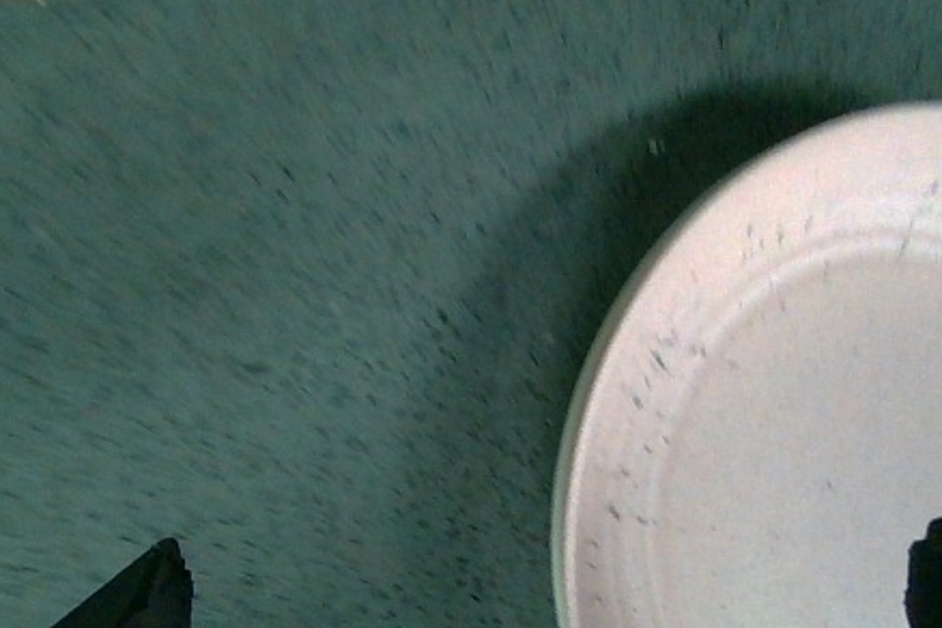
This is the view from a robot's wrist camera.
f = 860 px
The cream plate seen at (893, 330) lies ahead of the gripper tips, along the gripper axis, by 157 mm.
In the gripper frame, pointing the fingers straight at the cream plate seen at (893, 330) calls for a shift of 123 mm right and 48 mm down.
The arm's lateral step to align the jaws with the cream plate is 123 mm right.
